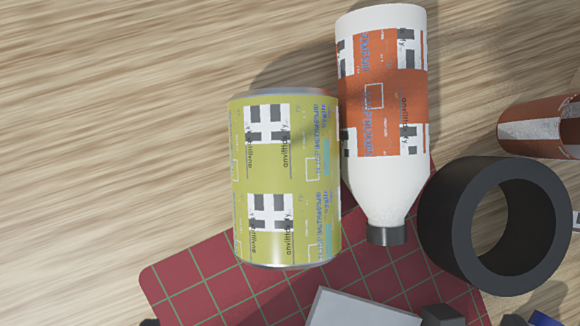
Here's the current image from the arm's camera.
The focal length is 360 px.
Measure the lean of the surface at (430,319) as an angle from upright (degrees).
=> 0
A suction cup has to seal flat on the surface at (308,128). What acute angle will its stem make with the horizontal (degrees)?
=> 78
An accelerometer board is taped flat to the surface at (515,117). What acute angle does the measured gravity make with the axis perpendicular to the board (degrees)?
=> 85
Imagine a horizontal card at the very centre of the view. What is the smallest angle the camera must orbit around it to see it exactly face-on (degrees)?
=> 12
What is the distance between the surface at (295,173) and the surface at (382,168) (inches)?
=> 2.5
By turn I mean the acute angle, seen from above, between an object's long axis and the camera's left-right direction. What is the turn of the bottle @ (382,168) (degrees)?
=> 87
